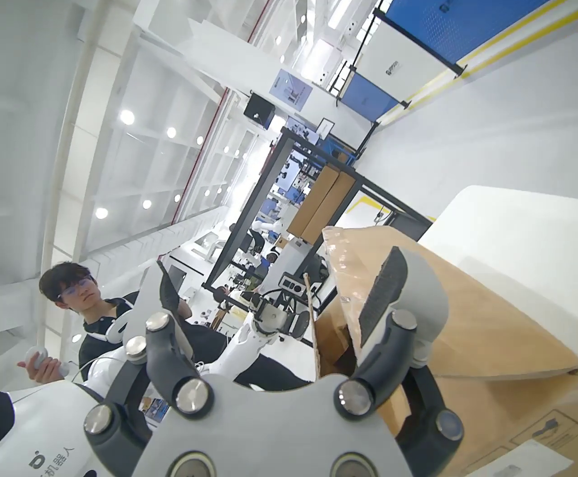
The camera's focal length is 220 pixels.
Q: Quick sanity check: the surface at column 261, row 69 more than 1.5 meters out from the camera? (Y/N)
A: Y
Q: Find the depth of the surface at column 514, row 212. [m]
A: approximately 0.359 meters
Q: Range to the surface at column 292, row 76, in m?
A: approximately 3.188 meters
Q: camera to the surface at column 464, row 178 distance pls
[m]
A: approximately 1.289 meters
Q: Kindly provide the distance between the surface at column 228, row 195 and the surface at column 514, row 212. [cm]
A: approximately 574.4 centimeters
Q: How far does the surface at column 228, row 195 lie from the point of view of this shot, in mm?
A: approximately 5664 millimeters
